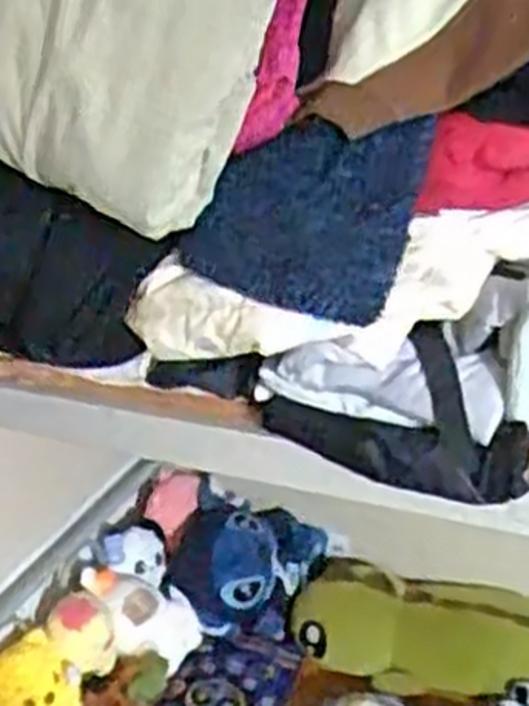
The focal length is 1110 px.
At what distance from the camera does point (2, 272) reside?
111.6 centimetres

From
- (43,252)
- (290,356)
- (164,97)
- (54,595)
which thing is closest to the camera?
(164,97)

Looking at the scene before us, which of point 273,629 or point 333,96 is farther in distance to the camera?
point 273,629

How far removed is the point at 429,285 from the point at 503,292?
0.190ft

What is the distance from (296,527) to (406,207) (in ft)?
4.330

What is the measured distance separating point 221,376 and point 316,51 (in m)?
0.301

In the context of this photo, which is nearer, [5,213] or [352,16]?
[352,16]

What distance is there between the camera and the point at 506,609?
1979 millimetres

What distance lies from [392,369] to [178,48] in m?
0.318

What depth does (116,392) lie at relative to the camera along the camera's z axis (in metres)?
1.083

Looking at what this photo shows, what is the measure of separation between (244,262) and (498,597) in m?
1.253

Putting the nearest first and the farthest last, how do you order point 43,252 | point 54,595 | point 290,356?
point 290,356 < point 43,252 < point 54,595

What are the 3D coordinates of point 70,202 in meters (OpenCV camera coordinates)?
(-0.190, -0.147, 1.067)

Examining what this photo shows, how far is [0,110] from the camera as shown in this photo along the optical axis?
93.4 centimetres

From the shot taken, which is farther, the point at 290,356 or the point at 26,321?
the point at 26,321

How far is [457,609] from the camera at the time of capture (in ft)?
6.524

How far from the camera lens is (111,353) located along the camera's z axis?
3.530 feet

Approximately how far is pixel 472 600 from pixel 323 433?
3.762ft

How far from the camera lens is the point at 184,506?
7.083 ft

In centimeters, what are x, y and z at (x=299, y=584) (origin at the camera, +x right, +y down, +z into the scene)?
(6.3, 42.6, 205.7)

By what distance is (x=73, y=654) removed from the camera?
188.7 centimetres

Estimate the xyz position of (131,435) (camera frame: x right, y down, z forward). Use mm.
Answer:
(-131, 81, 1084)

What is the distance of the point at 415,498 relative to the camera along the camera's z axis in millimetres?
944
